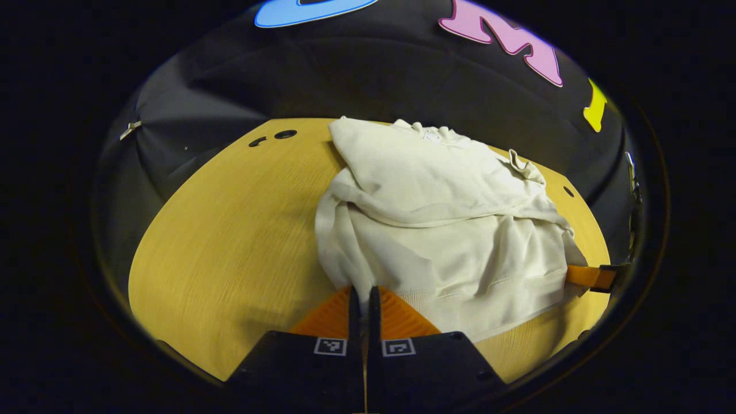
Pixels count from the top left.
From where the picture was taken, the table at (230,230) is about 18 cm away.
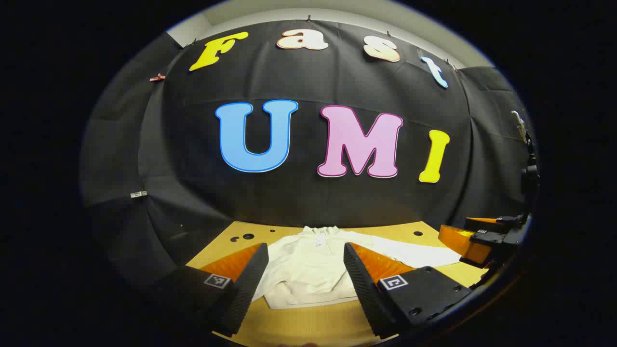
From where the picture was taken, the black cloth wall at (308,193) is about 65 cm away.
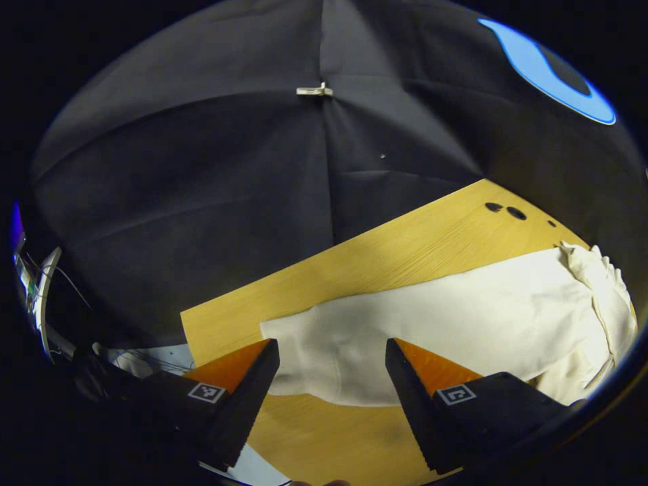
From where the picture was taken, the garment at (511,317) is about 17 cm away.
